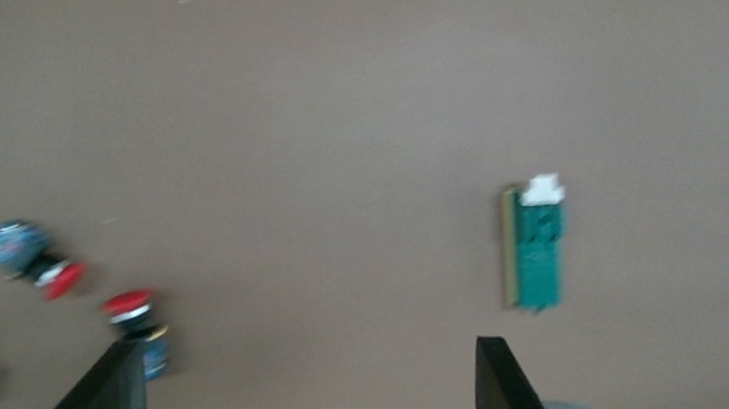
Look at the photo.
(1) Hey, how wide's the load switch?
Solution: About 0.060 meters across.
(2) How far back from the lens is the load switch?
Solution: 0.563 meters from the camera.
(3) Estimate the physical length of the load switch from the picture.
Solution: I'd put the load switch at 0.134 meters.
